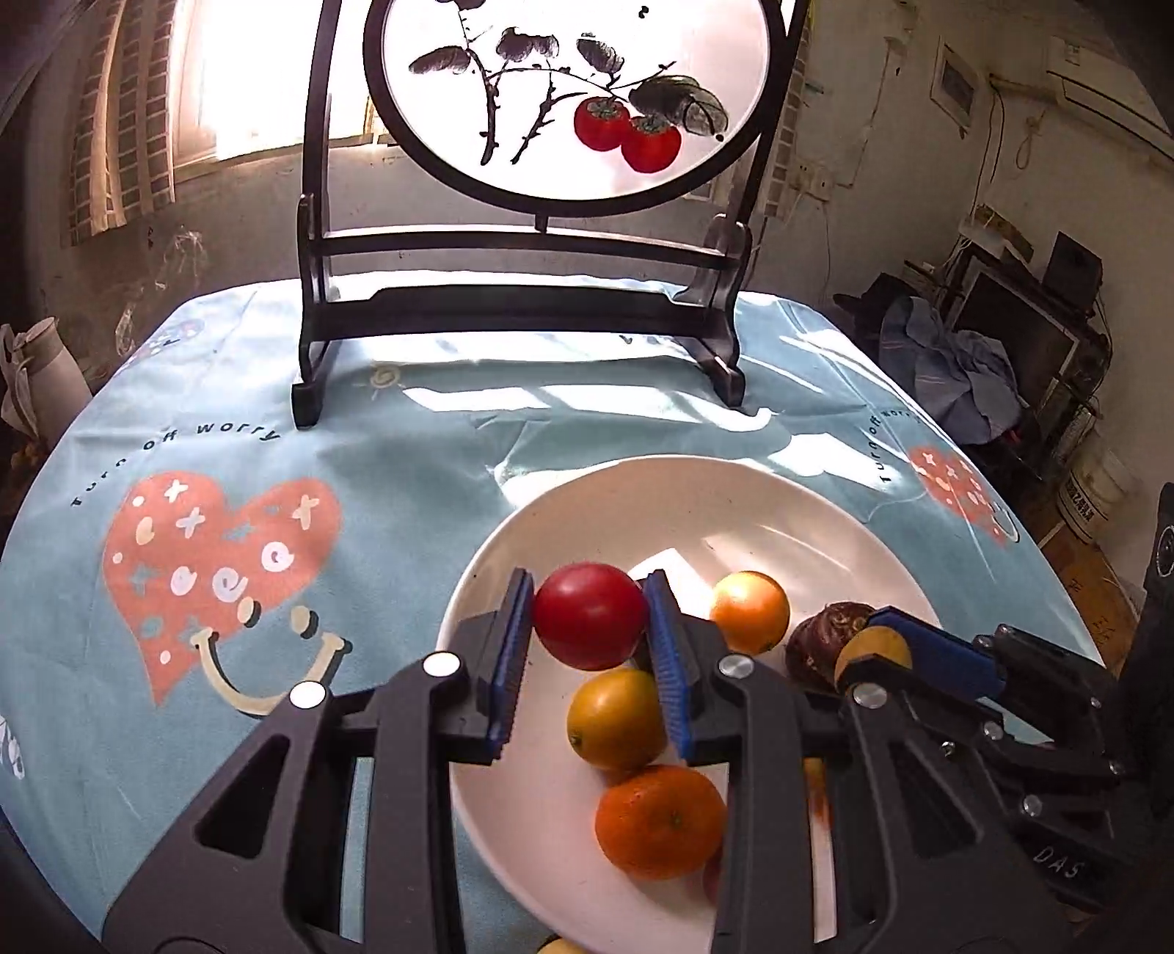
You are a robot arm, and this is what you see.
range to the white plate (cm)	24.2
the red tomato-like fruit span across (cm)	2.9
depth at the tablecloth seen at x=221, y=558 (cm)	17.0
the yellow lemon camera range (cm)	13.2
the red tomato-like fruit range from camera (cm)	10.5
depth of the round painted screen (cm)	23.5
